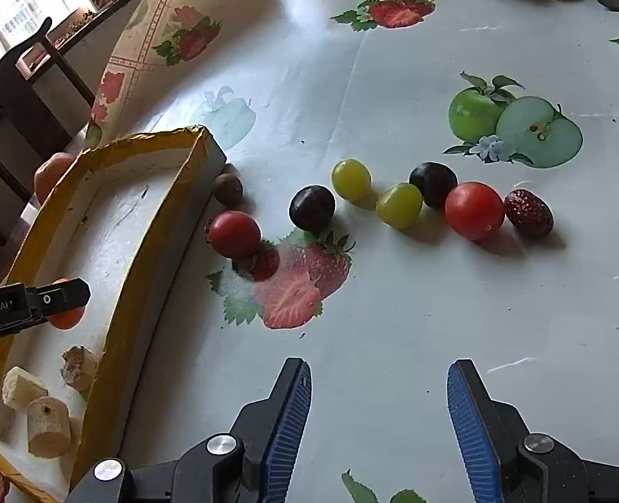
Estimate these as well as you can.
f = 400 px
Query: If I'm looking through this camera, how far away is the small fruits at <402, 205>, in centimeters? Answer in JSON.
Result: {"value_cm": 20.7}
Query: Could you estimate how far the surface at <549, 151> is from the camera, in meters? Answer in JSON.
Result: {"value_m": 0.203}
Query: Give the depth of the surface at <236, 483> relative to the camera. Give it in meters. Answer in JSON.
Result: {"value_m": 0.072}
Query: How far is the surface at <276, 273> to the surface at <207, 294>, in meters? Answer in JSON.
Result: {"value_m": 0.050}
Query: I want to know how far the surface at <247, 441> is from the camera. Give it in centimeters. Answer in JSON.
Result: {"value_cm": 8.0}
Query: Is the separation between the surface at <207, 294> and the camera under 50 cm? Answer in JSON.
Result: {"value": true}
